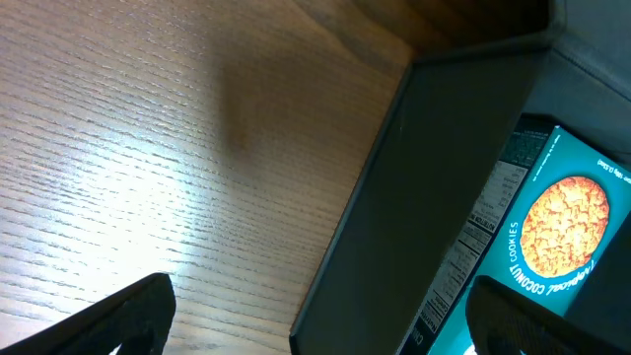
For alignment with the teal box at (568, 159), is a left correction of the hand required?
no
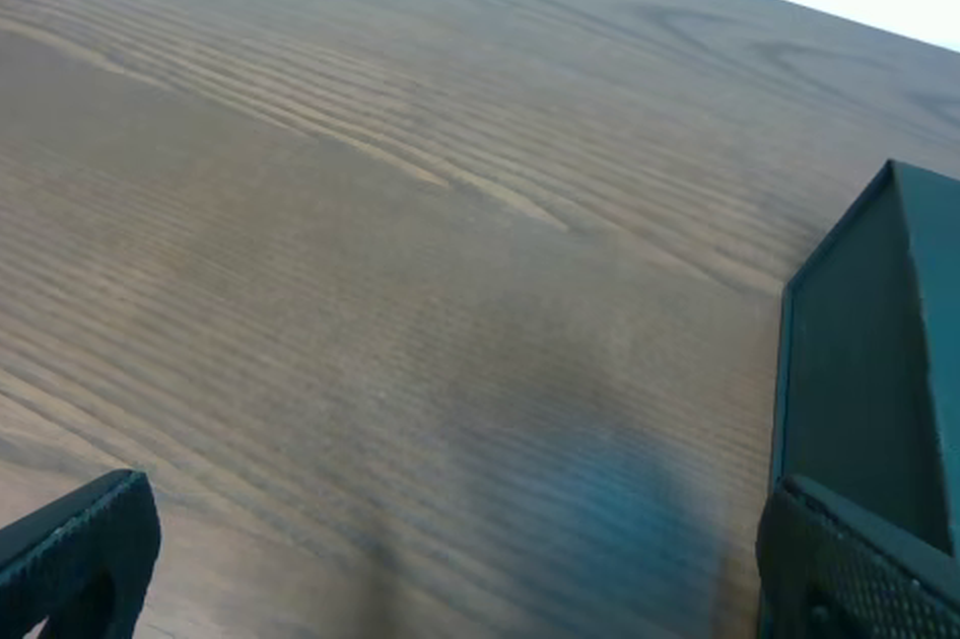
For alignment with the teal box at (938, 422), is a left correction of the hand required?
no
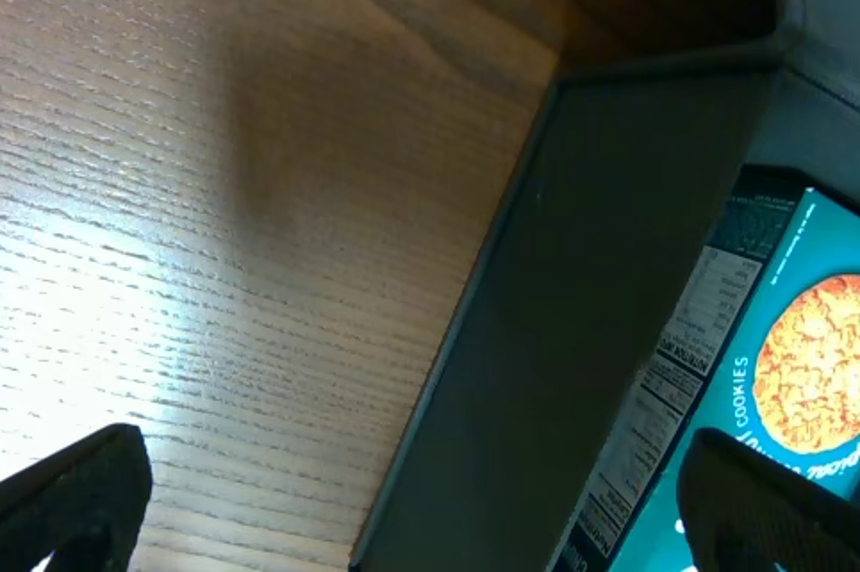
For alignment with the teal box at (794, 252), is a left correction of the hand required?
no
